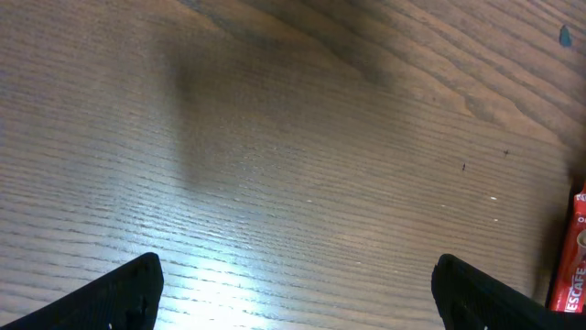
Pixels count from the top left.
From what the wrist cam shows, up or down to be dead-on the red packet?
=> down
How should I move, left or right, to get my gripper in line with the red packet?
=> right
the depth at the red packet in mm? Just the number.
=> 240
